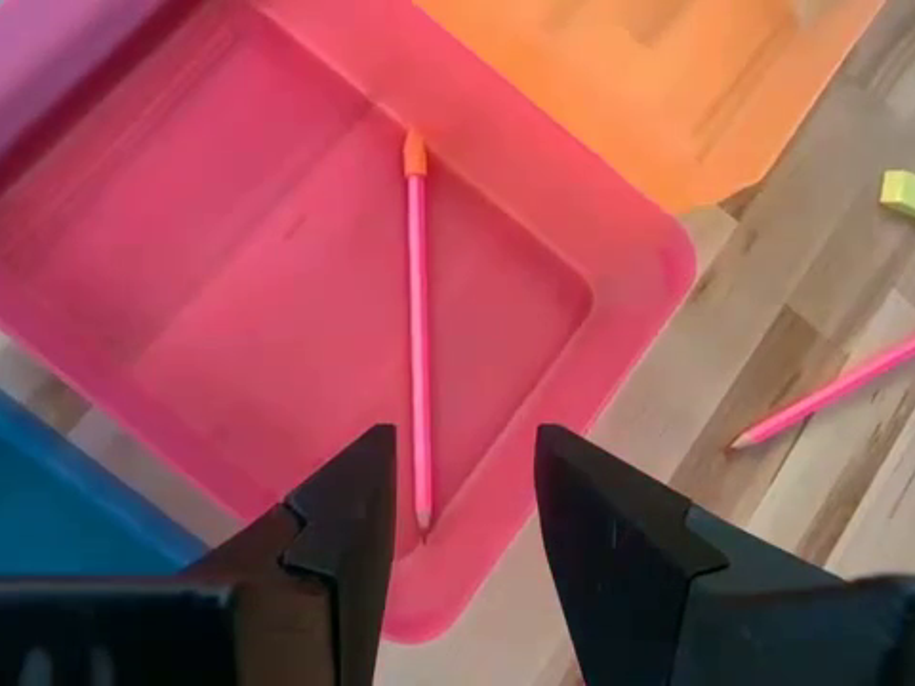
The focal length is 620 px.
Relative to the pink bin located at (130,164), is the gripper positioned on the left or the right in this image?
right
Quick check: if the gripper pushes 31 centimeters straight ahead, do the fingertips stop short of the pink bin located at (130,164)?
no
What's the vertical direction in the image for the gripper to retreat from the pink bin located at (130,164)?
down
